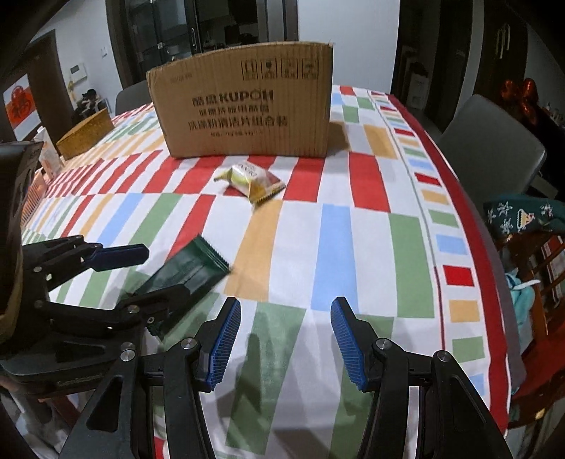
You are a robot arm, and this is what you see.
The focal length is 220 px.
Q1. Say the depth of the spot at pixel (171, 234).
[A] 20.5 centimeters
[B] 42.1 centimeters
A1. A

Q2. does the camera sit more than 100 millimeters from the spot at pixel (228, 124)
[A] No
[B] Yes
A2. B

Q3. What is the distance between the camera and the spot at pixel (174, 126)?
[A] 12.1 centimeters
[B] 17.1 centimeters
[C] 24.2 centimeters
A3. C

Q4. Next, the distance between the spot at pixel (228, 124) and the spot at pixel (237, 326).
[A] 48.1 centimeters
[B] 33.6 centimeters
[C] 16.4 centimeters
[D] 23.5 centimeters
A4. D

